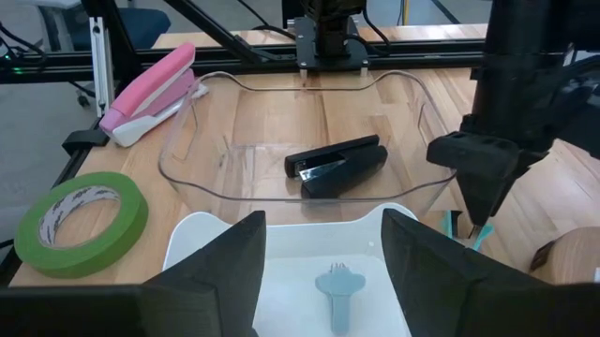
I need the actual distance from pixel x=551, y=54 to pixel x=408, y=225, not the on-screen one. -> Just about 230 millimetres.
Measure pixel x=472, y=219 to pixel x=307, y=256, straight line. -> ~162 millimetres
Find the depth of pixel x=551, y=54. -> Close to 223 millimetres.
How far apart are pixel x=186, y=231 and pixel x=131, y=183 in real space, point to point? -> That's roughly 144 millimetres.
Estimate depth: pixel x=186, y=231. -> 242 millimetres from the camera.
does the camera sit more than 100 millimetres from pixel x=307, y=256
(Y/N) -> Y
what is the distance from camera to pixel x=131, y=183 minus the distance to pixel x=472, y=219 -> 54 millimetres farther.
